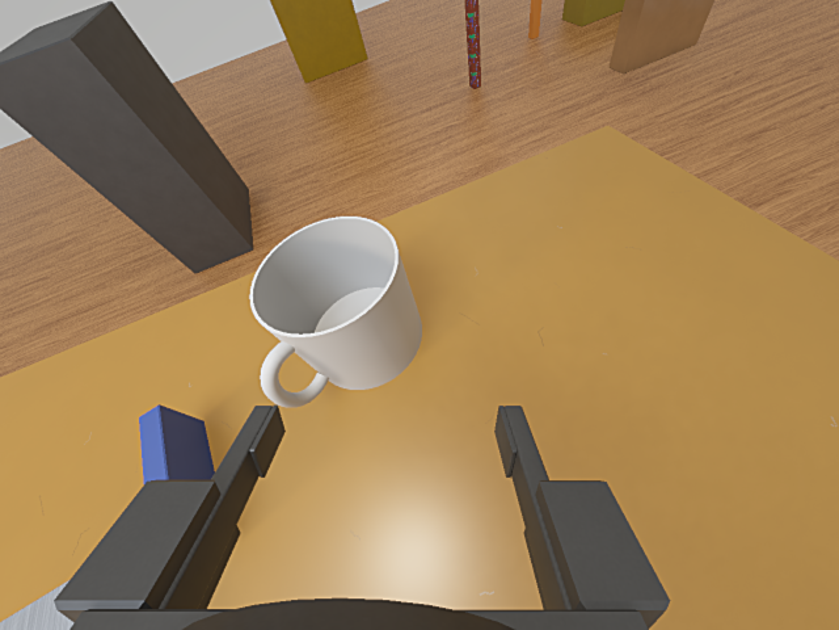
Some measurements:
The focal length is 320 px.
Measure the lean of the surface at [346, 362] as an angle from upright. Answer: ~1°
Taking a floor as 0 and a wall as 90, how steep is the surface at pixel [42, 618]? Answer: ~0°
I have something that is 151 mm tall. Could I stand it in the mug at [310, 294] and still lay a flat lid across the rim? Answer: no
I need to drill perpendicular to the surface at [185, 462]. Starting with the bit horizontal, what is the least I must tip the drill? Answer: ~0°
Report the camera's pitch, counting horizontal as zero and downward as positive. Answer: ~55°
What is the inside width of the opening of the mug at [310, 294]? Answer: ~96 mm
